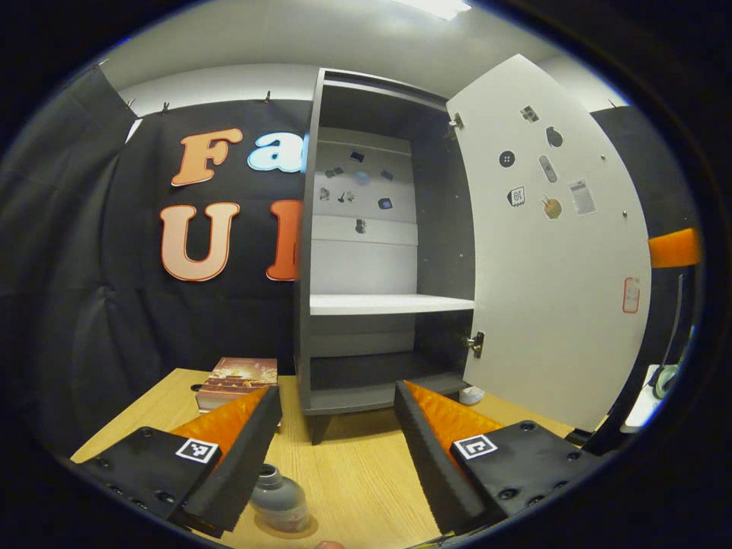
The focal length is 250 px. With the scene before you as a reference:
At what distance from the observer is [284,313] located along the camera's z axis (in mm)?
764

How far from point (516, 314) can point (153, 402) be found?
0.874 metres

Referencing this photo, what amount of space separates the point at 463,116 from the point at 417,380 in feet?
2.323

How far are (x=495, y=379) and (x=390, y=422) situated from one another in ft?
0.899

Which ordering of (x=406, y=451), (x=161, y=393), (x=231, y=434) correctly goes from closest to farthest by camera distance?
1. (x=231, y=434)
2. (x=406, y=451)
3. (x=161, y=393)

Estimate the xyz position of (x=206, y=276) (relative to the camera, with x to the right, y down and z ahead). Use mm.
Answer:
(-528, 6, 686)

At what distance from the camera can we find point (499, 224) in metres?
0.413

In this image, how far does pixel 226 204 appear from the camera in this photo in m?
0.710

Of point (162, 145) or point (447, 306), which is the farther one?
point (162, 145)

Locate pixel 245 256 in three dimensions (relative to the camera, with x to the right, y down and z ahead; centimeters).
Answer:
(-39.5, -6.9, 73.0)

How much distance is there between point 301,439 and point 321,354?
26.6 cm

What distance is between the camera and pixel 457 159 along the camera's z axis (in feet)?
1.718

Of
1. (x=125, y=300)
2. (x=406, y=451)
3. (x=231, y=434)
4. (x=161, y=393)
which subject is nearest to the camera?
(x=231, y=434)

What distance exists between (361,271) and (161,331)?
0.759 meters

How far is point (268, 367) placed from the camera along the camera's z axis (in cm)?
53.6

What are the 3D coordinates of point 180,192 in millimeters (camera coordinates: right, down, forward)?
(-663, -352, 654)

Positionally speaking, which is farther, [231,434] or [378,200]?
[378,200]

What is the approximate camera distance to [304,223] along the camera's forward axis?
349 millimetres

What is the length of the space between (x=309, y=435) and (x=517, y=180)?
2.333 feet

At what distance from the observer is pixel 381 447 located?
0.383 m

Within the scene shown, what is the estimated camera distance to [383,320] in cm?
66.4

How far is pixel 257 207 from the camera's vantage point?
75.0 cm
